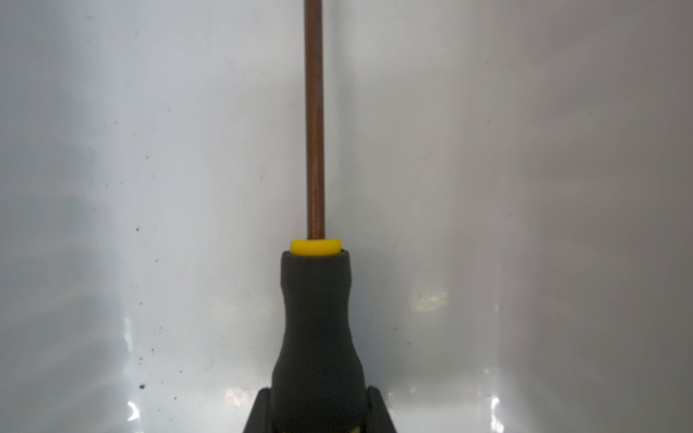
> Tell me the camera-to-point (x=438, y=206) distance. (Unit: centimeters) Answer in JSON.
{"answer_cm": 9.8}
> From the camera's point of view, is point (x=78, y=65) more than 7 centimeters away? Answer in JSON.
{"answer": true}
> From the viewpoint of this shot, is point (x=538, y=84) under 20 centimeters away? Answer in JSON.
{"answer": true}
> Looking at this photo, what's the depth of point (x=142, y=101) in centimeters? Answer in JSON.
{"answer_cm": 9.5}
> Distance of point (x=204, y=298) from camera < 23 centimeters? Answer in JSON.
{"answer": true}
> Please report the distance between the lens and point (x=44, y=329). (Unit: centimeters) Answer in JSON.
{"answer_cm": 8.2}
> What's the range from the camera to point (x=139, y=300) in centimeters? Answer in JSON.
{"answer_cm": 10.1}
